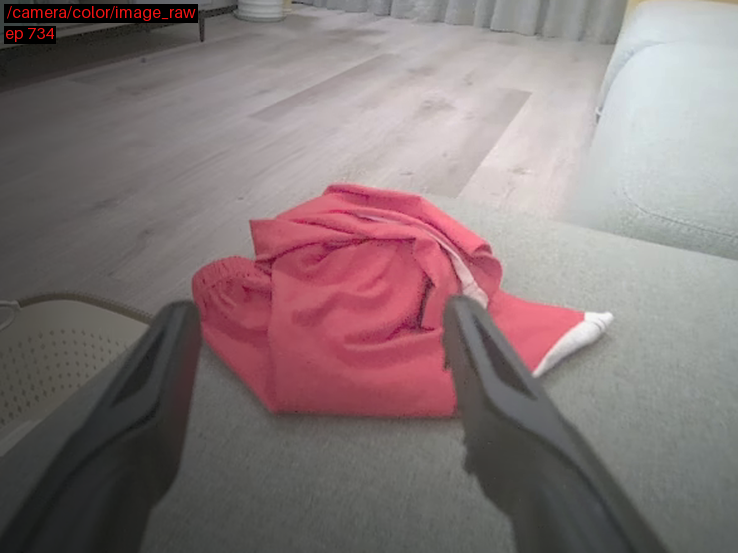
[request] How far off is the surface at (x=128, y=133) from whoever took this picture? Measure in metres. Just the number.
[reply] 1.68
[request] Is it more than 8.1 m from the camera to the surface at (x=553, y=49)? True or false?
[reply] false
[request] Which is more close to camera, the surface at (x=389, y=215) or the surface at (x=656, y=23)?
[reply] surface at (x=389, y=215)
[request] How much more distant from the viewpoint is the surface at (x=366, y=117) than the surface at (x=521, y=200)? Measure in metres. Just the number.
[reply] 0.46
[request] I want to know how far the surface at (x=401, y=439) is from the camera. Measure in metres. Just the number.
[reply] 0.29
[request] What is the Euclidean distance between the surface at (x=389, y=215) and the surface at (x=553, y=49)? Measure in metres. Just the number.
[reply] 3.32
